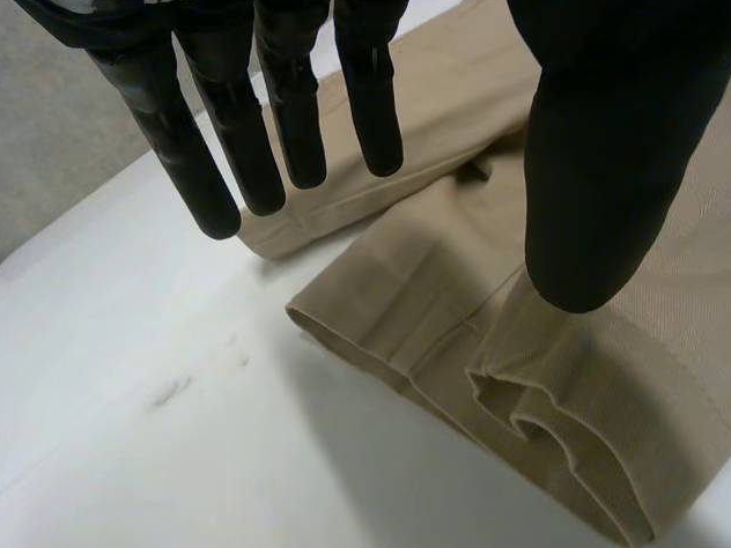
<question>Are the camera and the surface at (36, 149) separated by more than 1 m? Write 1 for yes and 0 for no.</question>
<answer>0</answer>
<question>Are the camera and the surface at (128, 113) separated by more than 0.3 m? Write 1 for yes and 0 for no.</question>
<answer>1</answer>
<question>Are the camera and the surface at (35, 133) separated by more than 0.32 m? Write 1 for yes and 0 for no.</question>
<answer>1</answer>
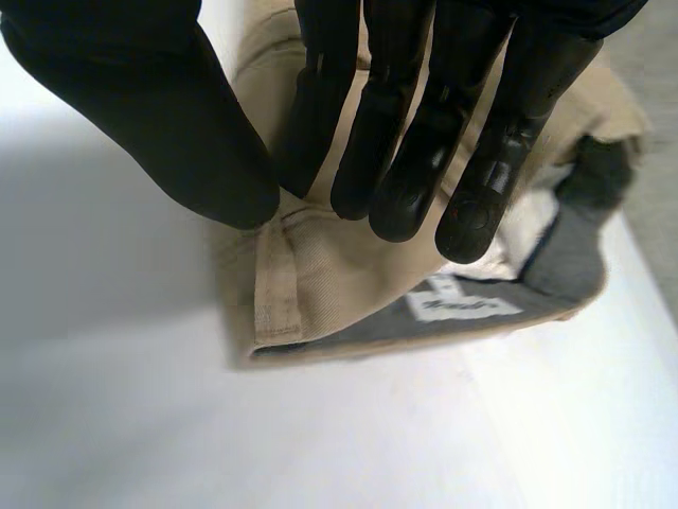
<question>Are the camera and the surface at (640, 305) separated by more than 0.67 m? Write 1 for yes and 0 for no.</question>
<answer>0</answer>
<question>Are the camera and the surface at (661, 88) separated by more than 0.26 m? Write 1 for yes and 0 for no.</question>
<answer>1</answer>
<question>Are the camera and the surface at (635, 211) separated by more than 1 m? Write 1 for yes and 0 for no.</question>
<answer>0</answer>
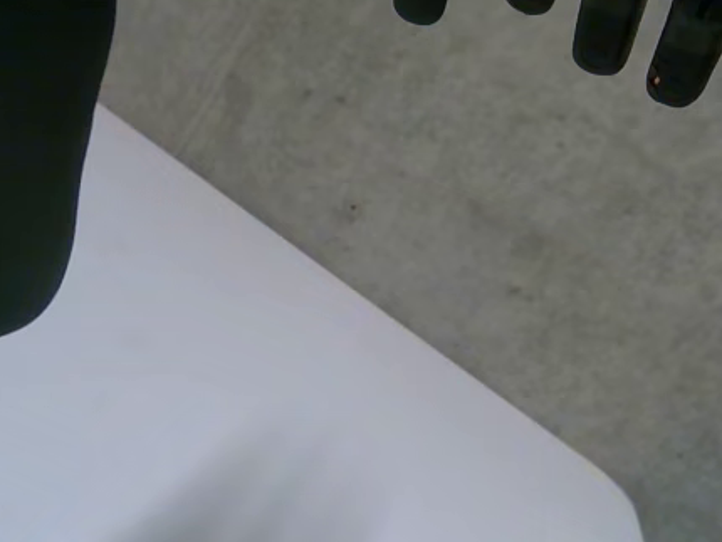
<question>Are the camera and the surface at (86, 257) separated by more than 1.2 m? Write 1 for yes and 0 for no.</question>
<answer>0</answer>
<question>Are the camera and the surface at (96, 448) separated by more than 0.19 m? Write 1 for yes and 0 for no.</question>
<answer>1</answer>
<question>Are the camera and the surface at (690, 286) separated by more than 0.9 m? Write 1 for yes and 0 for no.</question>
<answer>0</answer>
